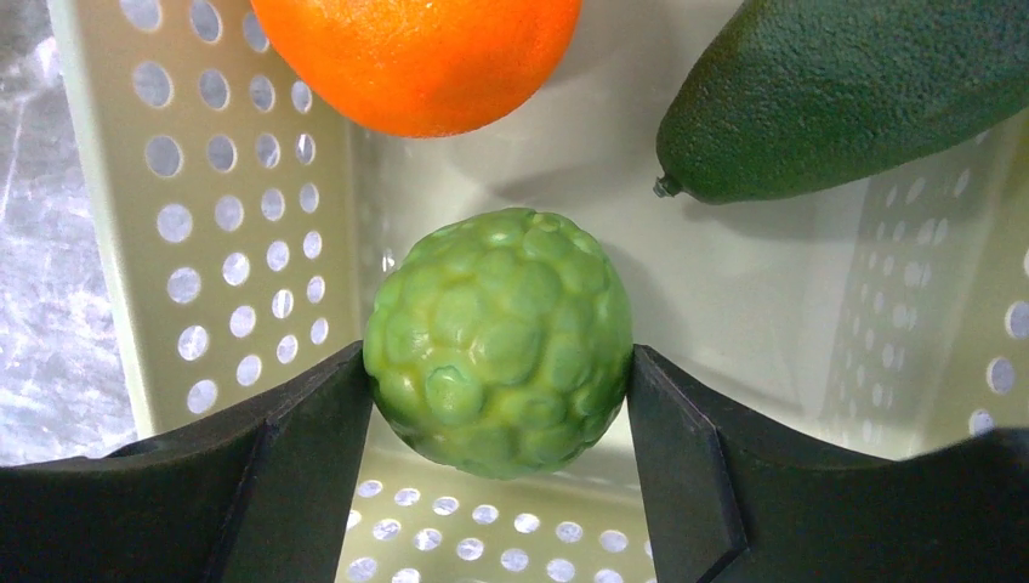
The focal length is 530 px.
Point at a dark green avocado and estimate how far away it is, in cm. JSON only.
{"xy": [839, 91], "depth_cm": 9.9}
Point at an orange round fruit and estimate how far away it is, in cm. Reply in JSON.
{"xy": [418, 55], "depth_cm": 10.1}
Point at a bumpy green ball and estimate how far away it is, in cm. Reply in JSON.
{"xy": [498, 334], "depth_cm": 11.2}
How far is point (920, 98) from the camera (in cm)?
9.5
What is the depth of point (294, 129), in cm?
15.0
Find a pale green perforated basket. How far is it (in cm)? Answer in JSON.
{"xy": [232, 243], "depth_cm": 13.5}
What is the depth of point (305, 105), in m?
0.154
